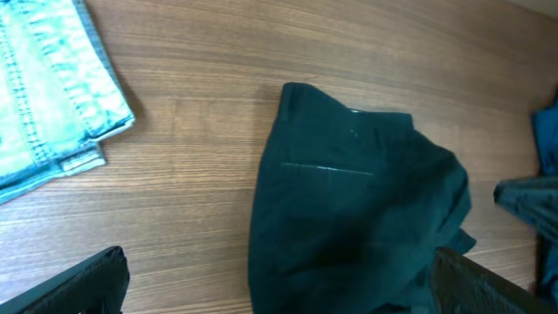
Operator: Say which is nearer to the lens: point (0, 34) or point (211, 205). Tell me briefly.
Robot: Point (0, 34).
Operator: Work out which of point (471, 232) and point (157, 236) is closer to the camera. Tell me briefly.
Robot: Point (157, 236), it seems.
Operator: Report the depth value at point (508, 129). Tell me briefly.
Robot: Point (508, 129) sits about 0.604 metres away.
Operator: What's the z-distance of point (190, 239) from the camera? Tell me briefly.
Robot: Depth: 0.339 metres.
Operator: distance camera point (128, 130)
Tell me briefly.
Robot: Point (128, 130) sits about 0.325 metres away.
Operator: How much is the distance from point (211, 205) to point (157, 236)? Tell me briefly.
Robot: Roughly 0.063 metres in a straight line.
